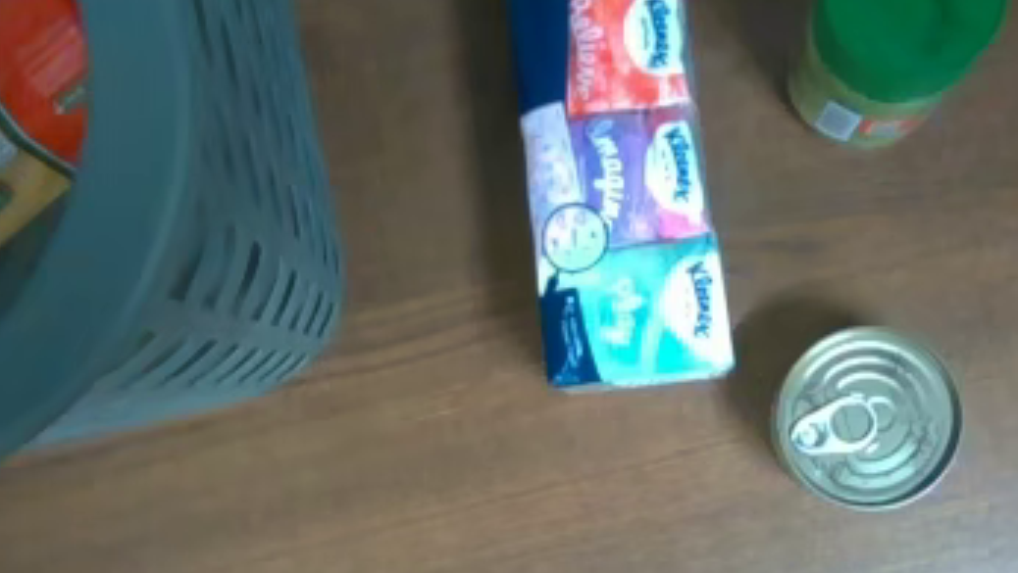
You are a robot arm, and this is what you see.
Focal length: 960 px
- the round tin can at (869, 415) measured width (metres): 0.075
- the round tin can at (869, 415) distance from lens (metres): 0.395
